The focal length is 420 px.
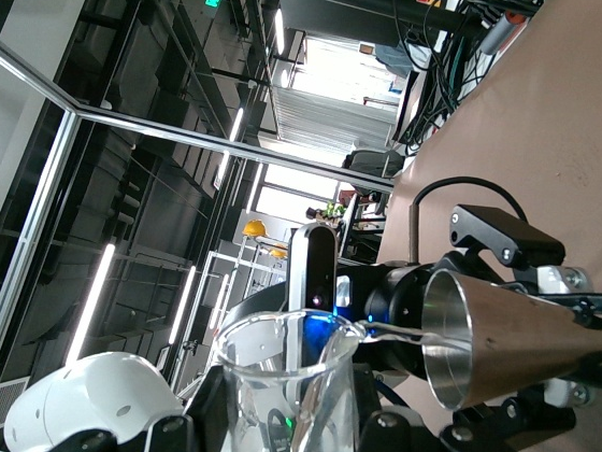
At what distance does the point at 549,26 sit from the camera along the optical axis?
0.484 m

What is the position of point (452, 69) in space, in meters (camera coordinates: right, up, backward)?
(0.327, 0.339, -0.886)

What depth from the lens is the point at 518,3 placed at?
0.567 metres

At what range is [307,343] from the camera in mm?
166

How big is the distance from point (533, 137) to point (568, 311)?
0.365 metres

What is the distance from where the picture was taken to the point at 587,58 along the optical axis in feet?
1.258

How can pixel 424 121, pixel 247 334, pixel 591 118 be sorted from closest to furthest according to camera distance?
pixel 247 334 < pixel 591 118 < pixel 424 121

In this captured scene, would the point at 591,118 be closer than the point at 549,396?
No

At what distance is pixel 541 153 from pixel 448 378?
14.31 inches

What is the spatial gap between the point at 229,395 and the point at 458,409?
79 millimetres

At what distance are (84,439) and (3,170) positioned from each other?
114.49 inches

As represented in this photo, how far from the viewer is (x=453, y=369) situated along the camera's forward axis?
0.498ft

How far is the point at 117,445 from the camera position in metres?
0.111

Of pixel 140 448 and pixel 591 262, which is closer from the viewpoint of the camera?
pixel 140 448

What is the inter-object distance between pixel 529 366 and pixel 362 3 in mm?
874

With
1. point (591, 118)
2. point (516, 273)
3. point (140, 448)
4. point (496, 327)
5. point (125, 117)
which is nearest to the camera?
point (140, 448)

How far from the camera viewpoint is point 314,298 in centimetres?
28.3

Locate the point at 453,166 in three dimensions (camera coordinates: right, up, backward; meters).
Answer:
(0.279, 0.109, -0.752)

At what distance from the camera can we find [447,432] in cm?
10.6

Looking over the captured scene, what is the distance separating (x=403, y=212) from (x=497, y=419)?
3.107ft

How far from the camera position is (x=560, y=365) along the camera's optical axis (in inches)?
5.60

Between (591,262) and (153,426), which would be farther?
(591,262)

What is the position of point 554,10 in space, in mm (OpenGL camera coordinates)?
(303, 259, -485)
